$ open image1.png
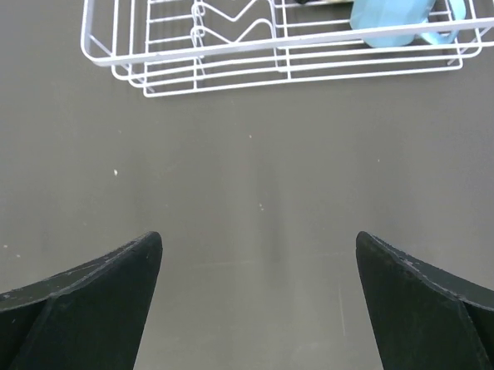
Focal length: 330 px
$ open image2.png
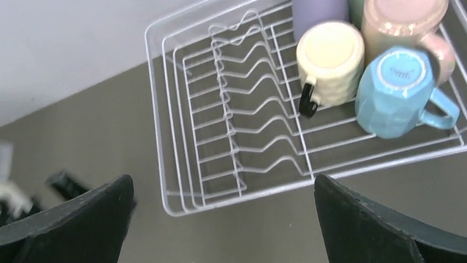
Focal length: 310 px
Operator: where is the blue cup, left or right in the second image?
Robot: right
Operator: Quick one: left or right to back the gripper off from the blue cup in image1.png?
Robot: left
